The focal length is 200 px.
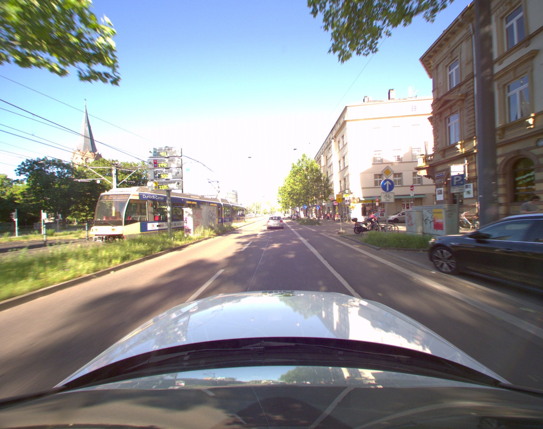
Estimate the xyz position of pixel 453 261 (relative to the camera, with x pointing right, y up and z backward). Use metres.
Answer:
(4.21, -1.13, -4.80)

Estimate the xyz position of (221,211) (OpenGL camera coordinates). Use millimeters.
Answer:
(-6107, 200, -23080)

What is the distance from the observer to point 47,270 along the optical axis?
4.59 metres

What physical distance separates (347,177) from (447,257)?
27362 mm

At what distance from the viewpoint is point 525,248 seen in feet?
11.0

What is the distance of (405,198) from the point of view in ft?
94.4

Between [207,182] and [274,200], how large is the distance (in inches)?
1506

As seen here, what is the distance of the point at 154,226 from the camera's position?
1269 centimetres

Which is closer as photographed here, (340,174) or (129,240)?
(129,240)

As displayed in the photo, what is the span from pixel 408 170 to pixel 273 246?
28459 mm

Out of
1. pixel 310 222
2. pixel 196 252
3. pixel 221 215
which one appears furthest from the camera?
pixel 310 222

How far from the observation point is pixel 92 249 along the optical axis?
21.9 feet

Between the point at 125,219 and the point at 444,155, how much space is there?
833 inches

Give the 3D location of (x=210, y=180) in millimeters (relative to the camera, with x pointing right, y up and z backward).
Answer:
(-7477, 3744, -23405)

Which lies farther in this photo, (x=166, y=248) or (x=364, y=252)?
(x=166, y=248)

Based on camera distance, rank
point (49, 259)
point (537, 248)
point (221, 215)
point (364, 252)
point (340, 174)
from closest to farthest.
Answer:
point (537, 248), point (49, 259), point (364, 252), point (221, 215), point (340, 174)

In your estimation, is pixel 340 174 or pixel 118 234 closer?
pixel 118 234

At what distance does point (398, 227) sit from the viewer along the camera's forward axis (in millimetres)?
10841

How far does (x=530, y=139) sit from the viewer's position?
9880mm

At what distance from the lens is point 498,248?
12.0 feet

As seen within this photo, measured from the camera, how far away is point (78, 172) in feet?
153

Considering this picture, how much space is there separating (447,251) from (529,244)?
163 centimetres

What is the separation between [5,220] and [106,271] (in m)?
61.2
